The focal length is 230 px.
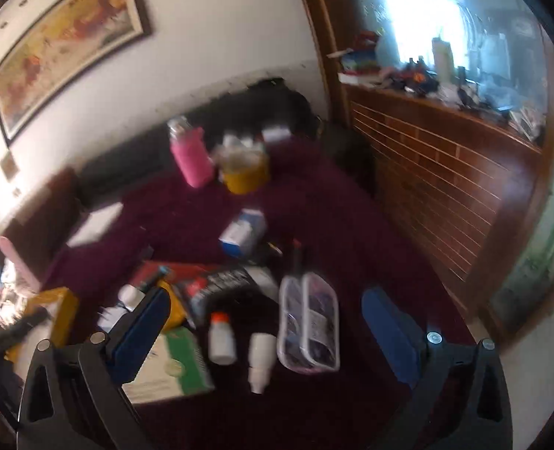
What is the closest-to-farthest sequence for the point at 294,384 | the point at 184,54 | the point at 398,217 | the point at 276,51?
the point at 294,384 → the point at 398,217 → the point at 184,54 → the point at 276,51

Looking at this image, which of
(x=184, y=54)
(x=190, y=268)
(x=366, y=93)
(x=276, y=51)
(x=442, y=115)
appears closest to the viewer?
(x=190, y=268)

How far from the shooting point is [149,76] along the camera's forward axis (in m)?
1.194

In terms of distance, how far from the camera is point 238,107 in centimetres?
134.8

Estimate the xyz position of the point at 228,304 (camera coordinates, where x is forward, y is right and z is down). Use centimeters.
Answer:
(25.0, -5.6, 9.2)

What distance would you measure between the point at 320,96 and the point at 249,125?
66.1 cm

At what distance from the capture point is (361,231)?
0.316m

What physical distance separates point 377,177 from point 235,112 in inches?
38.26

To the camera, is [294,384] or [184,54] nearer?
[294,384]

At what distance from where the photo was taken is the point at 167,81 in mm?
1262

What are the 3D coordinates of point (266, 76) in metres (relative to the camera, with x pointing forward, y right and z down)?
(1.426, -0.066, -1.103)

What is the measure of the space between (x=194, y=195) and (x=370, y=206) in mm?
397

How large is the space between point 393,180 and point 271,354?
1012mm

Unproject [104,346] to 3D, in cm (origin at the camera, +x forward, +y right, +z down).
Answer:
(5.6, -6.1, 4.4)

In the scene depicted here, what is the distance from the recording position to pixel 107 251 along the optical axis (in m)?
0.427

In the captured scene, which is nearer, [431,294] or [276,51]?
[431,294]

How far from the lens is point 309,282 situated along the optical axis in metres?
0.211

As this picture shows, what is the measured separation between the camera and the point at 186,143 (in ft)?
1.584

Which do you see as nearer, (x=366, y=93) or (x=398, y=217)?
(x=366, y=93)

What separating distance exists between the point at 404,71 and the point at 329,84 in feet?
2.416

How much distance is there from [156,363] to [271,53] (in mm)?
1816

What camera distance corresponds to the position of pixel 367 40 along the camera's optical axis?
0.783m

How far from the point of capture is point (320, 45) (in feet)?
3.740
